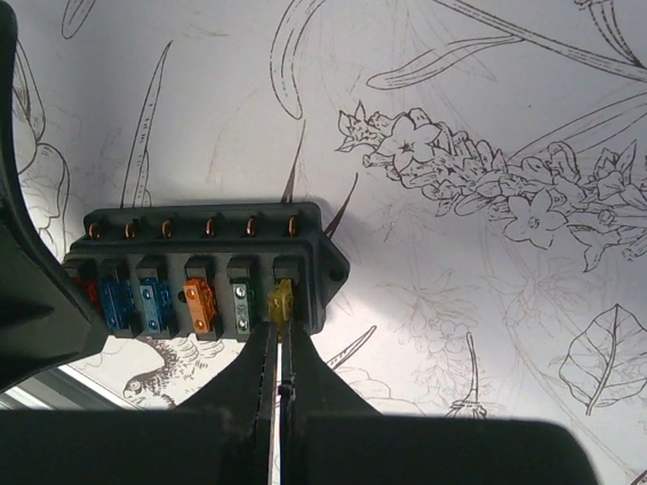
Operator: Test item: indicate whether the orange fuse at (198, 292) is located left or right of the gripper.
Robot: left
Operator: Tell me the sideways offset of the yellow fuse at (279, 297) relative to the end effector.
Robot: right: 4 mm
